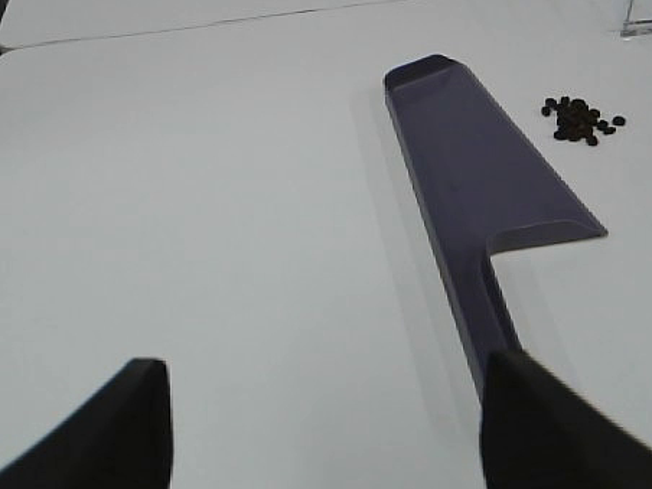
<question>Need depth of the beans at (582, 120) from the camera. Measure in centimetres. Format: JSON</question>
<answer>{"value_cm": 56.2}</answer>
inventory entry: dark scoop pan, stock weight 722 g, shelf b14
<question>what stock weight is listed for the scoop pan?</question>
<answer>722 g</answer>
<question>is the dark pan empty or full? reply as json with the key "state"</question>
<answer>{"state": "empty"}</answer>
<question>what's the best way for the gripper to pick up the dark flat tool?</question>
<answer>grab it by the narrow handle and keep the wide part level as you lift.</answer>
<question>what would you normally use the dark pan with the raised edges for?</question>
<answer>it's for scooping or collecting small loose bits.</answer>
